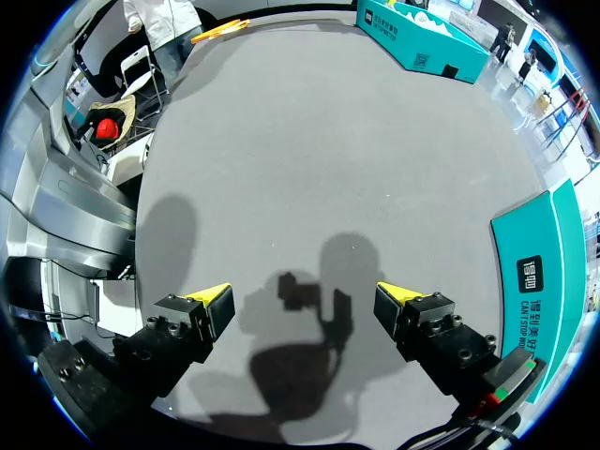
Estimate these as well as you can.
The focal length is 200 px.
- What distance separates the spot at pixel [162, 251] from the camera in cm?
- The spot at pixel [162, 251] sits about 24.9 cm away.
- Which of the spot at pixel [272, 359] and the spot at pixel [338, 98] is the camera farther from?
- The spot at pixel [338, 98] lies farther out.
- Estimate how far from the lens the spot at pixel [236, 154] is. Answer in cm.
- Its depth is about 29.0 cm.
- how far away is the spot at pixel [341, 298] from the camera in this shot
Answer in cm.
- The depth is 22.0 cm.
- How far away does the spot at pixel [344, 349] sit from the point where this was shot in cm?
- Around 20.0 cm.
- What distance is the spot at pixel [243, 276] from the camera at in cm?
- It's roughly 23.4 cm from the lens.
